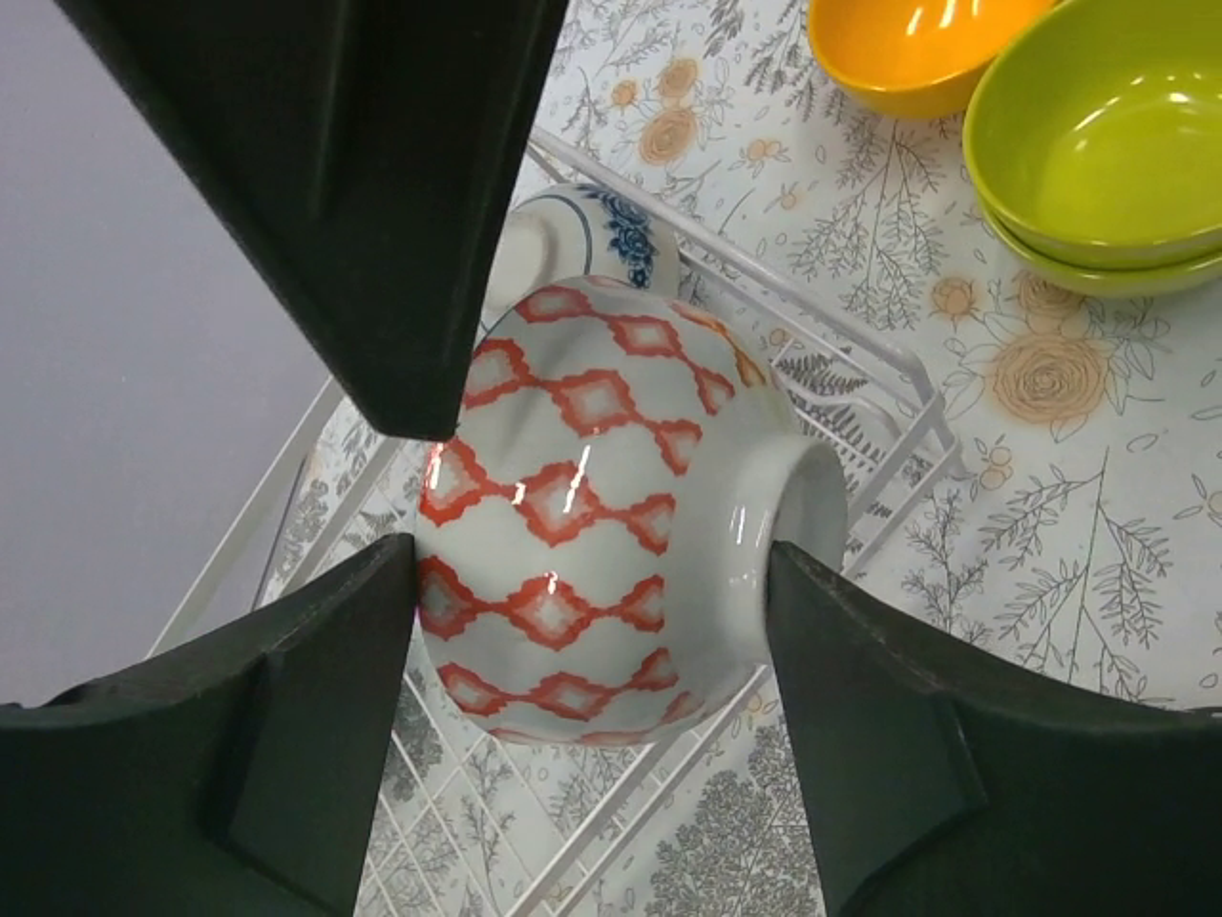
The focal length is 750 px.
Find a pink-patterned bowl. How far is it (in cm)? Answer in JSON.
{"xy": [621, 476], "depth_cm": 13.5}
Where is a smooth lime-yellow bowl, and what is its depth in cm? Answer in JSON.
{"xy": [1093, 132], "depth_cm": 29.4}
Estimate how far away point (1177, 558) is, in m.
0.276
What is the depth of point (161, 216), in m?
0.484
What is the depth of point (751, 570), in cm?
13.8
